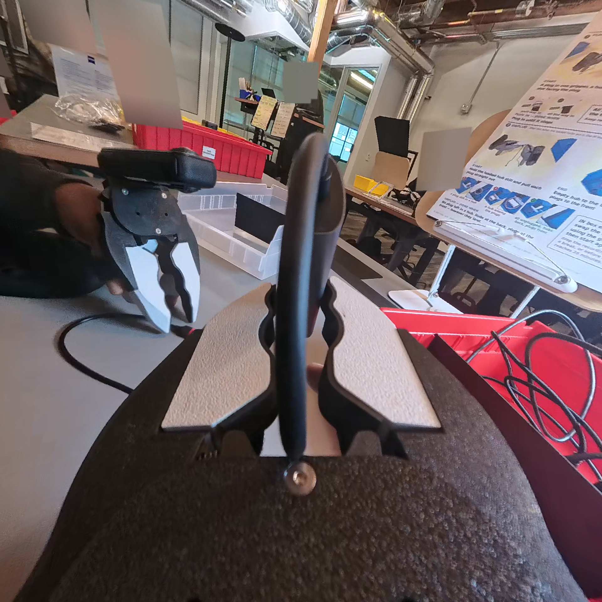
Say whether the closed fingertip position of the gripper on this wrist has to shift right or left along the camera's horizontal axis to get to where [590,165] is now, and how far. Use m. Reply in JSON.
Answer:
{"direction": "right", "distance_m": 0.400}

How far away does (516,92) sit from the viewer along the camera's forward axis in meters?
3.49

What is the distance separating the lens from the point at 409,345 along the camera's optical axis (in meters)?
0.09

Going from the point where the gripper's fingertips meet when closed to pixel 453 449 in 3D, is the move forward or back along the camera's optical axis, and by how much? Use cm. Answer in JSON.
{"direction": "back", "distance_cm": 8.6}

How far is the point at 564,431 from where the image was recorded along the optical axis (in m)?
0.28

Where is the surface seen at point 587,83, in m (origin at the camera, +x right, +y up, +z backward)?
(0.426, 0.324, -0.376)

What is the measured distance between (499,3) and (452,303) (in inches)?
149.29

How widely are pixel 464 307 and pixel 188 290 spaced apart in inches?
80.98

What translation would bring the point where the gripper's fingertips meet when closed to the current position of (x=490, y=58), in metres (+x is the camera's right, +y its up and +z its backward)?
(2.764, 3.526, -3.532)

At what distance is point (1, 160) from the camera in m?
0.24

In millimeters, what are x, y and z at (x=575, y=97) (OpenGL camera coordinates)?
(412, 306, -380)

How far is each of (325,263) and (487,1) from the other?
5075 millimetres

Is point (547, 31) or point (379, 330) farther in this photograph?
point (547, 31)

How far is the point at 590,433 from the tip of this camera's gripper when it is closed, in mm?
270

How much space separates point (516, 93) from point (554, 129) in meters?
4.81

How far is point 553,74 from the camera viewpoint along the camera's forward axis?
16.08 inches

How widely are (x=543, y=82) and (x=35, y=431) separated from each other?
769mm

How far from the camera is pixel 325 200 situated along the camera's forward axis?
82 mm

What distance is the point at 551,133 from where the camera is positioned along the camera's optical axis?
1.267ft

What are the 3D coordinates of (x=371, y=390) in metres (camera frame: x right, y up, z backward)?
(0.020, -0.025, -0.071)

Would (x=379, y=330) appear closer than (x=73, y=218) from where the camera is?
Yes

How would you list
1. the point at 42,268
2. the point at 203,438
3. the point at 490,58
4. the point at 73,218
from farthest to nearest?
1. the point at 490,58
2. the point at 42,268
3. the point at 73,218
4. the point at 203,438

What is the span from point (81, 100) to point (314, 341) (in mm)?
1168

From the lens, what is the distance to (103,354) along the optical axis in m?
0.23

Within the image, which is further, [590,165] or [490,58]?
[490,58]

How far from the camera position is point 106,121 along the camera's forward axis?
0.84m

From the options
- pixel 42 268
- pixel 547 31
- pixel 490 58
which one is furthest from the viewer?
pixel 490 58
